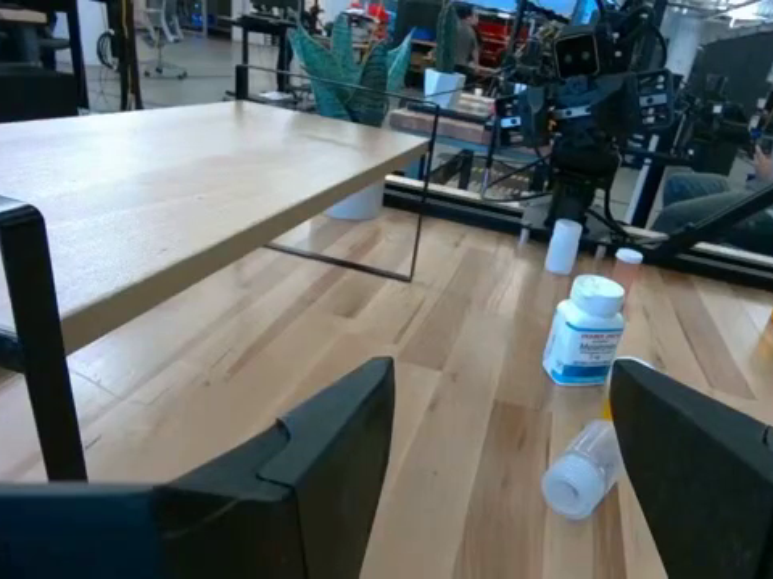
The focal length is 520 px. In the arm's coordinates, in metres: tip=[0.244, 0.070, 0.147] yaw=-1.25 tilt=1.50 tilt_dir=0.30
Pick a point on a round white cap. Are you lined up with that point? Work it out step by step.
Round white cap: pixel (570, 481)
Going straight down, the gripper lands: below the image
Error right in the image: about 0.072 m
Error up in the image: about 0.129 m
Image right, in the arm's axes = (cos(yaw), sin(yaw)) = (cos(-1.25), sin(-1.25)) = (0.315, -0.949)
Image up, in the arm's axes = (-sin(yaw), cos(yaw)) = (0.949, 0.315)
Move = error right * image right + error up * image up = 0.072 * (0.315, -0.949) + 0.129 * (0.949, 0.315) = (0.145, -0.028) m
Target = tip + move = (0.244, 0.070) + (0.145, -0.028) = (0.389, 0.042) m
Length of the move = sqrt(0.145^2 + (-0.028)^2) = 0.148 m
Lined up (within 0.02 m)? 0.148 >= 0.02, so no
